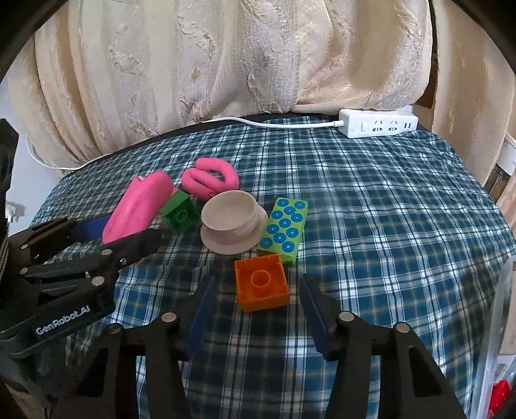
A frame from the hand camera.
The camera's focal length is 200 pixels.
[request] Suppose the image is mirrored so that its left and right trade places. Is the white power strip then on the right or left side?
[reply] left
[request] If the picture were mirrored vertically, on which side of the green brick seen at (178,216) would the white power strip show up, left or right?
[reply] right
[request] Tapping the orange brick seen at (262,287) on its right side as the camera sees it: will that move the orange brick seen at (262,287) away from the green brick seen at (178,216)?
[reply] no
